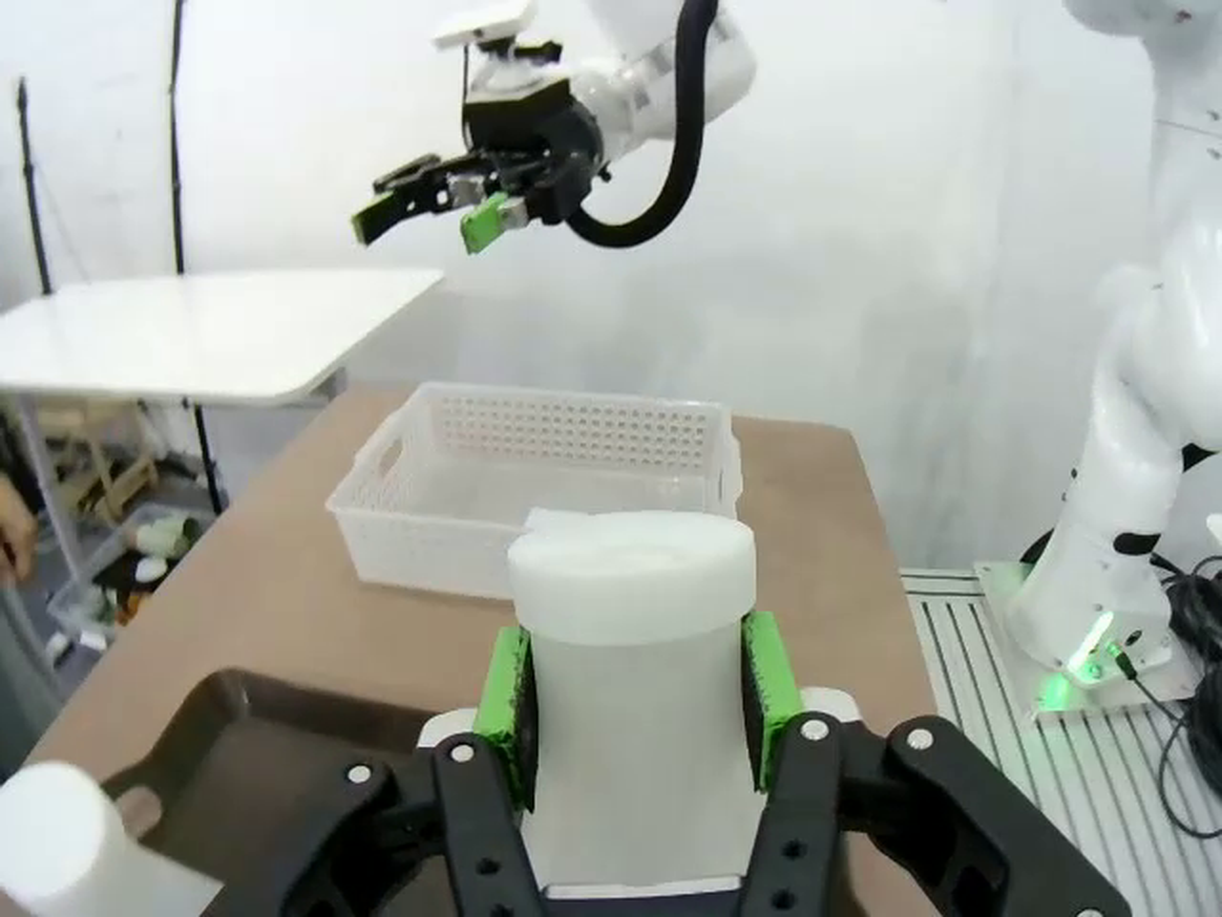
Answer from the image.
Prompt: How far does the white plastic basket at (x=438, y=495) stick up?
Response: It's 7.3 cm tall.

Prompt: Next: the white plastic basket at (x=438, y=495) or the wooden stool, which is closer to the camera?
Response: It looks like the white plastic basket is nearer.

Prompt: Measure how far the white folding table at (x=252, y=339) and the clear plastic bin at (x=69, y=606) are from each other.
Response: That's roughly 121.9 cm.

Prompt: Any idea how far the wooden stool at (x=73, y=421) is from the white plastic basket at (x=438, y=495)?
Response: Roughly 227.8 cm.

